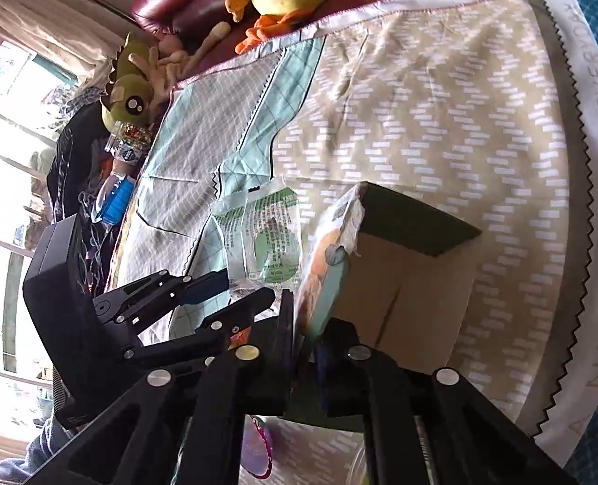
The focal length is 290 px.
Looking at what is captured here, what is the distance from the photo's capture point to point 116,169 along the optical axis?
759 millimetres

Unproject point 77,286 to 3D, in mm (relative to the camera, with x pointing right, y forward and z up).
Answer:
(-114, 112, -24)

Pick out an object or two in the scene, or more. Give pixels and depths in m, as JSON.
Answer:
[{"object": "wrapper", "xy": [264, 230], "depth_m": 0.203}, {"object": "box", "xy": [398, 280], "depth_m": 0.169}]

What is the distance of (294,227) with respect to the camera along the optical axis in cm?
20.5

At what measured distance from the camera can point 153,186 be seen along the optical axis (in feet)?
1.633

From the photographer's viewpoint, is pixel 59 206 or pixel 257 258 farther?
pixel 59 206

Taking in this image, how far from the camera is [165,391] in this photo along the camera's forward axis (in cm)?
6.4

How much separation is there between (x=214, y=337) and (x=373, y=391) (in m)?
0.114

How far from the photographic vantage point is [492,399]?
0.416 feet

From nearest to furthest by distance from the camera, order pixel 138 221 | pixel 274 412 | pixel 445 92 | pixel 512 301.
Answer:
pixel 274 412 → pixel 512 301 → pixel 445 92 → pixel 138 221

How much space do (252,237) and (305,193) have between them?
8.4 cm

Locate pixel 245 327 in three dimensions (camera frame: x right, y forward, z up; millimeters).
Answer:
(-34, 176, -55)

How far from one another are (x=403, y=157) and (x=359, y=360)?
0.577ft

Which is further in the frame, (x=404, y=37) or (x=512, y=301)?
(x=404, y=37)

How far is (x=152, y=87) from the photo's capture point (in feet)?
2.562

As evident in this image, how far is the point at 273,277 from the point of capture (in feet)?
0.673

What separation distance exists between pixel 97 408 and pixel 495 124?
32.5 centimetres

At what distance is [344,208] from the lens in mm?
102
